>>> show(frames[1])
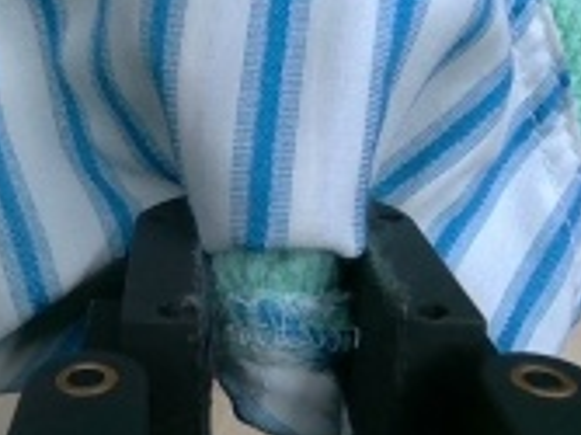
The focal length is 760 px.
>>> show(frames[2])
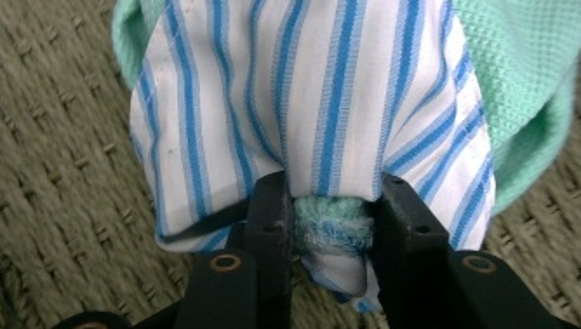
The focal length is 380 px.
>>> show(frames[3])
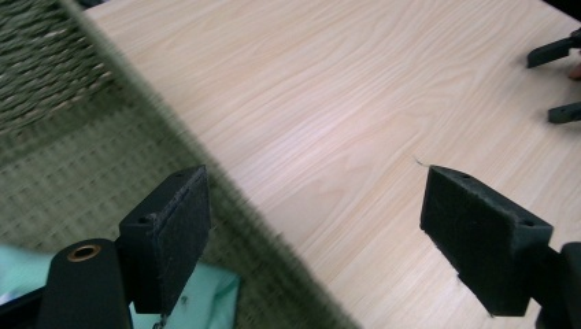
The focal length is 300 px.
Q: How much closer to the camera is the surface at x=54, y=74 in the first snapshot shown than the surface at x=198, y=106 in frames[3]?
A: 8.3 in
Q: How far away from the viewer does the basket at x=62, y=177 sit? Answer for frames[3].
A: roughly 9.9 in
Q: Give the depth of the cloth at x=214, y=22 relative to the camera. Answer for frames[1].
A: roughly 3.3 in
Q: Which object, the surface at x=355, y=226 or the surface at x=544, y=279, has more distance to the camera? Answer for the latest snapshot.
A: the surface at x=355, y=226
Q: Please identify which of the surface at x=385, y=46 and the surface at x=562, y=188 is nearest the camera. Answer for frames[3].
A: the surface at x=562, y=188
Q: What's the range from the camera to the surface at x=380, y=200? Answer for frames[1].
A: roughly 4.0 in
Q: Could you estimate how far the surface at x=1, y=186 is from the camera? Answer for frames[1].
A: roughly 3.6 in
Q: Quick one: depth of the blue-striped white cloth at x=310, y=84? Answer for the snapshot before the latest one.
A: roughly 3.4 in
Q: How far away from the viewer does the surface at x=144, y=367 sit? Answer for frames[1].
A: roughly 2.9 in
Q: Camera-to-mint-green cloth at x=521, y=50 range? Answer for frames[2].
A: roughly 4.7 in
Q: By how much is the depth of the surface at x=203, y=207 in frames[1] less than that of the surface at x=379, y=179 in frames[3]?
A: 7.7 in
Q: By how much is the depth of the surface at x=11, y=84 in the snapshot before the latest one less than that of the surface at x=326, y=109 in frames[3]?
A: 6.8 in
